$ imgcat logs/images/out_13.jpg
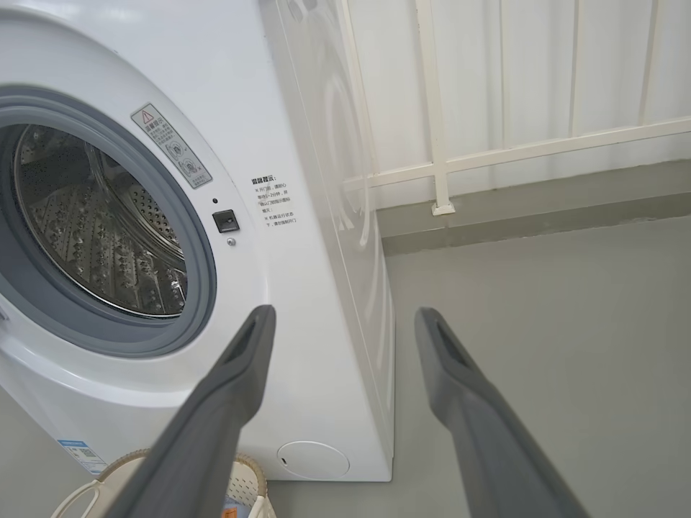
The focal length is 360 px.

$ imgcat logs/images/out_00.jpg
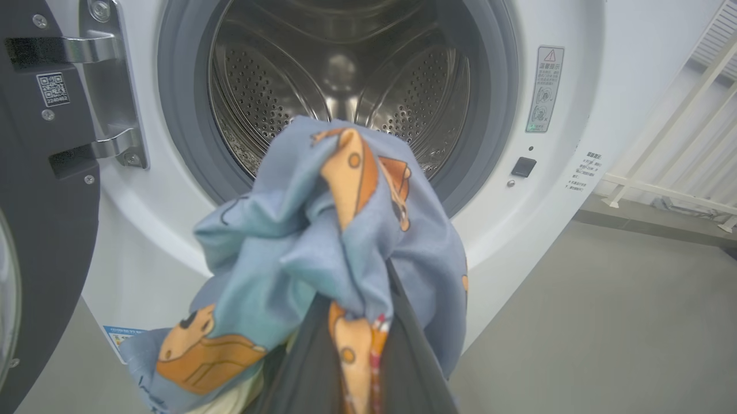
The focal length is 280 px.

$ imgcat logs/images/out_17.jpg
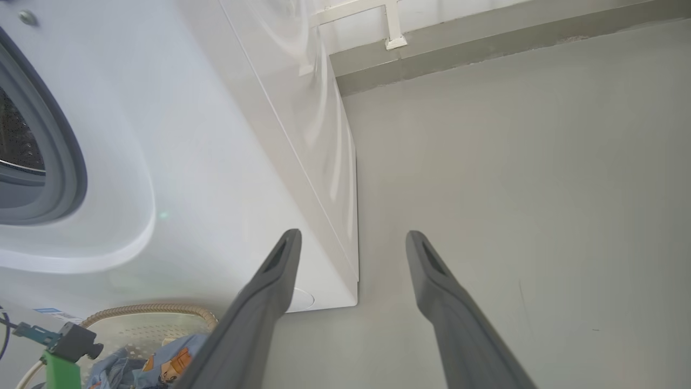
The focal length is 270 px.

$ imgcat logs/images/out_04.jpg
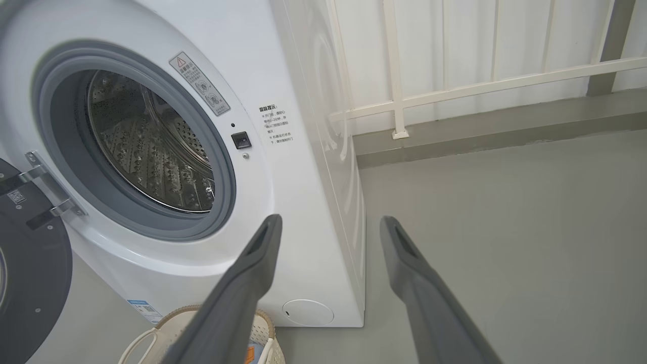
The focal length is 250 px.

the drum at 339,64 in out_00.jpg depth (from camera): 0.525 metres
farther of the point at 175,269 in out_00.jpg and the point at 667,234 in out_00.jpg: the point at 667,234 in out_00.jpg
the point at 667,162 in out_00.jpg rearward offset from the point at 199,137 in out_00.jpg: 0.934 metres
